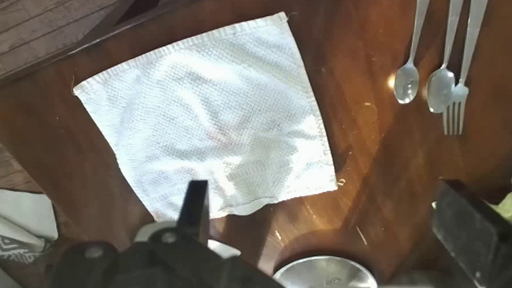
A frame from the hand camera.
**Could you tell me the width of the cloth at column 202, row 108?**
Just about 29.0 cm.

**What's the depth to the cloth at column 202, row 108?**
Approximately 55.1 cm.

